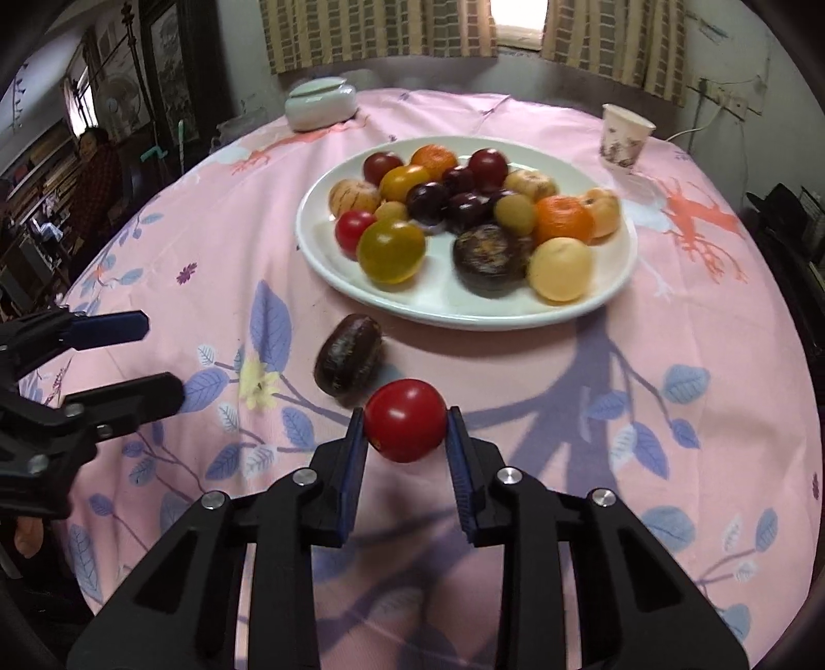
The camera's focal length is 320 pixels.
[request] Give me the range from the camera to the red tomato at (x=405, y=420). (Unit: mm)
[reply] 104 mm
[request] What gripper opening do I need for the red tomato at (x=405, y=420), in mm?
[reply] 30 mm
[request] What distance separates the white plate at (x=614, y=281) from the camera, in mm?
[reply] 151 mm
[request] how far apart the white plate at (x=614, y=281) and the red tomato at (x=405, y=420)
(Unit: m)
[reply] 0.140 m
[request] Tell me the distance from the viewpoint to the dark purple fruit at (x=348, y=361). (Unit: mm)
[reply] 138 mm
